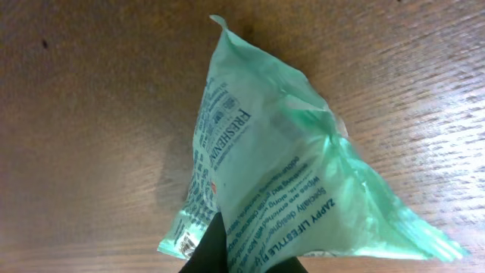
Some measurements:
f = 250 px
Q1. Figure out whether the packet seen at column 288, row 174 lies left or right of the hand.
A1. right

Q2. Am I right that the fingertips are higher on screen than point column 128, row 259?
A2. yes

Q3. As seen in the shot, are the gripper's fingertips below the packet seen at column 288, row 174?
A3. yes

